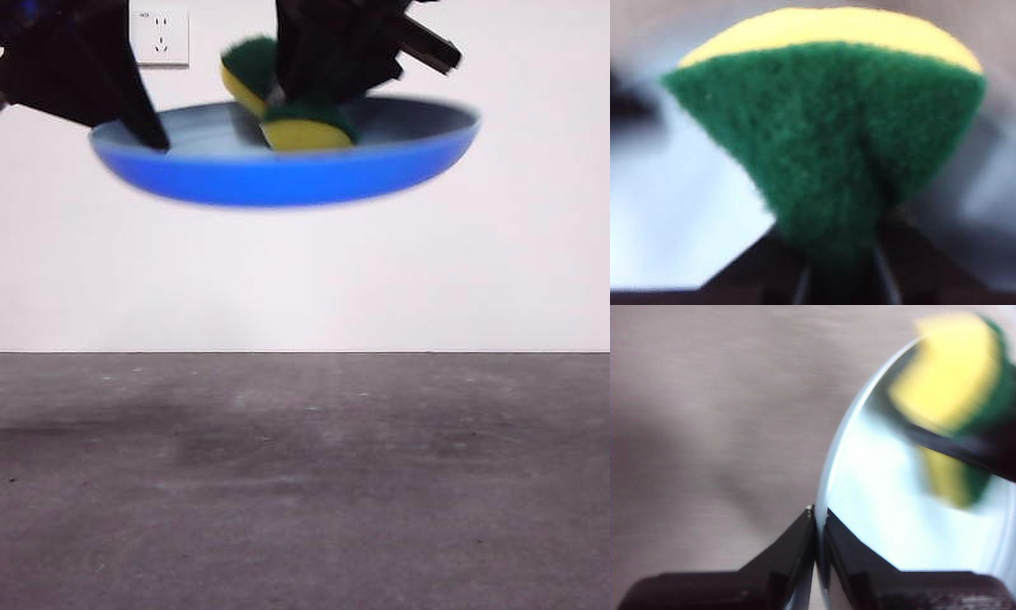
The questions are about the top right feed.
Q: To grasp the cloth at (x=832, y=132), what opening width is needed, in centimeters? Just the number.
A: 4.7
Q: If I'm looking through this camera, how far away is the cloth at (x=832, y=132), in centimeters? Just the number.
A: 8.7
